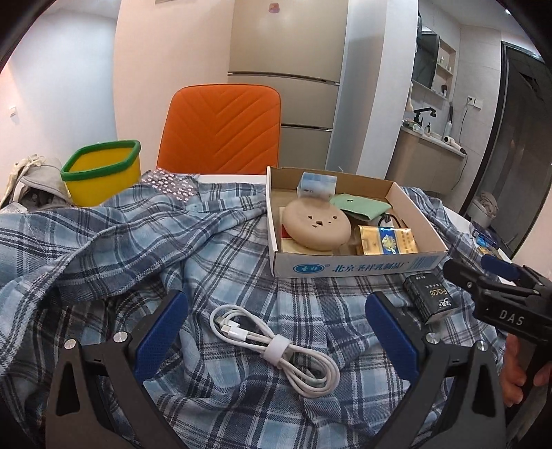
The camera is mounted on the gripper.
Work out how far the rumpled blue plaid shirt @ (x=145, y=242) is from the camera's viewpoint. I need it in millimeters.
183
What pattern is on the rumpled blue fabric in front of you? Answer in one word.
Plaid
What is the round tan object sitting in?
An open cardboard box
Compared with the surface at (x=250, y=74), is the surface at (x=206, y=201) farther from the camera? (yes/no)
No.
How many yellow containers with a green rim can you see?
One
